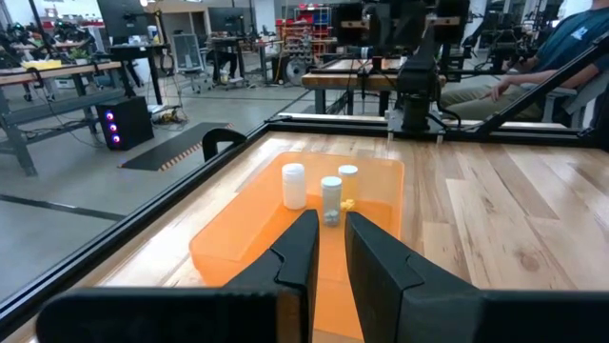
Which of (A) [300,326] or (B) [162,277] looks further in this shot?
(B) [162,277]

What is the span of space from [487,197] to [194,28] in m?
4.882

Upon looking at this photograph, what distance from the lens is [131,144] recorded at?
125.12 inches

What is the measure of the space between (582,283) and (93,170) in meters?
3.264

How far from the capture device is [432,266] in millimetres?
67

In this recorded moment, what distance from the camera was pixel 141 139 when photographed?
3293mm

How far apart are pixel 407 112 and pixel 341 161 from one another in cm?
32.6

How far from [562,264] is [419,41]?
1.079ft

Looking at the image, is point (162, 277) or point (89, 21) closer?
point (162, 277)

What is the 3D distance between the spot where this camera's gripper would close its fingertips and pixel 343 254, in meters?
0.264

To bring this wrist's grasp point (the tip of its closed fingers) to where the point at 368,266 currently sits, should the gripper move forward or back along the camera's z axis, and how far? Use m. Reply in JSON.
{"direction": "back", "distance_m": 0.032}

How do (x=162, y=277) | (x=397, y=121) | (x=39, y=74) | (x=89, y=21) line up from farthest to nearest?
1. (x=89, y=21)
2. (x=39, y=74)
3. (x=397, y=121)
4. (x=162, y=277)

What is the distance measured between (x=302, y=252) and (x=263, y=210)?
0.362 m

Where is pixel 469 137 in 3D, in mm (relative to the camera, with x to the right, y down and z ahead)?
(363, -82, 684)

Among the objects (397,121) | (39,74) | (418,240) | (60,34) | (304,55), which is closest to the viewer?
(418,240)

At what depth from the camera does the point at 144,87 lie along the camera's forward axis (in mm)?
4079

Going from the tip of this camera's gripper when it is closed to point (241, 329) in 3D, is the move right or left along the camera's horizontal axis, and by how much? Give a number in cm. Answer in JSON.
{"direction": "left", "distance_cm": 1.8}

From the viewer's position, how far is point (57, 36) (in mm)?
3064

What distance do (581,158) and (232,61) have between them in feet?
15.939

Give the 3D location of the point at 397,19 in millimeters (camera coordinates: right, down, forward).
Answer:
(127, -218, 431)

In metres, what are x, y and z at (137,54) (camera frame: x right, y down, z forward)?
(-1.770, -1.249, 3.188)

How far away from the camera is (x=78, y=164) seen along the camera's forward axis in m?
2.860

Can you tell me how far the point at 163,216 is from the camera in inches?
17.84

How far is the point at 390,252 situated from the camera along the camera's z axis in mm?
73

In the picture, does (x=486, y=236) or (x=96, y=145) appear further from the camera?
(x=96, y=145)

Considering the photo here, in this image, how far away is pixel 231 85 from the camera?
501.9 centimetres

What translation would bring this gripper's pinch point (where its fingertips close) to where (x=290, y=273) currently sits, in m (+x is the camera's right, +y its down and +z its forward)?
(-0.013, 0.001, -0.047)
